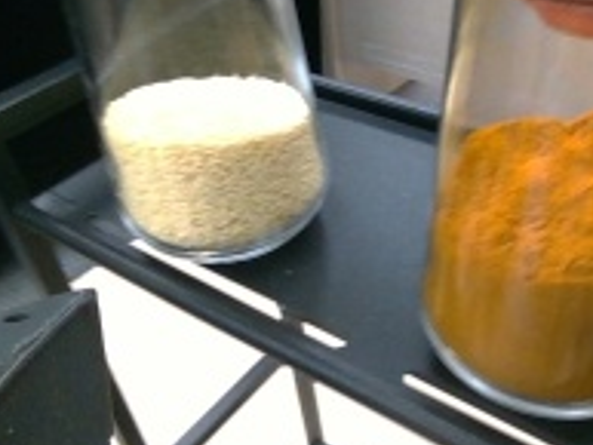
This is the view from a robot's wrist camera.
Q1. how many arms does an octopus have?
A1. an octopus has eight arms.

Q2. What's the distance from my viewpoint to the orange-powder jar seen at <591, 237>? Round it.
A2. 12 cm.

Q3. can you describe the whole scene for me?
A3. a dark shelf with a raised rim holds two clear glass containers, one part-filled with pale grainy stuff and the other with orange powder. there's a bright white area below the shelf, and a dark angular piece pokes in at the lower left. the picture is a bit blurry.

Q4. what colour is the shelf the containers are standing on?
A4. dark grey or black

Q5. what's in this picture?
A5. two clear glass containers, one with pale grains and one with an orange powder, are sitting on a dark shelf.

